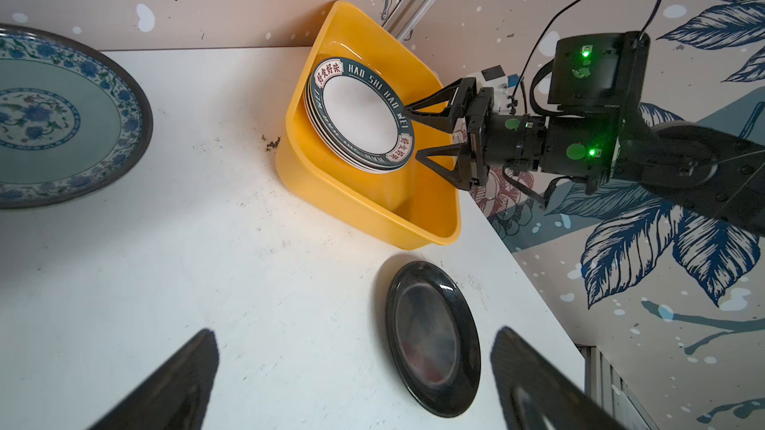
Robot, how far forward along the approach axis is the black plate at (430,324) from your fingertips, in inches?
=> 6.8 inches
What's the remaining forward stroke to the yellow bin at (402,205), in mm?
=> 298 millimeters
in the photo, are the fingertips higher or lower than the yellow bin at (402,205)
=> lower
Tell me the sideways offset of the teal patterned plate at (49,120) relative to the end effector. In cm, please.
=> 23.5 centimeters to the left
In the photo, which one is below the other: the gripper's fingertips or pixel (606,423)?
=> pixel (606,423)
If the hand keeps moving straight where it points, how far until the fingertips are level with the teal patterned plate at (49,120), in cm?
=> 16.1 centimeters
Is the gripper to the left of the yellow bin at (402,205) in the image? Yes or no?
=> yes
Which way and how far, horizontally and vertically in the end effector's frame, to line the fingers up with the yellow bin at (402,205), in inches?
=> 3.0 inches to the right; 5.4 inches down
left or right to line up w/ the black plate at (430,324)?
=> right
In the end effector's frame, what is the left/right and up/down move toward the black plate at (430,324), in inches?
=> 3.8 inches to the right; 8.5 inches down
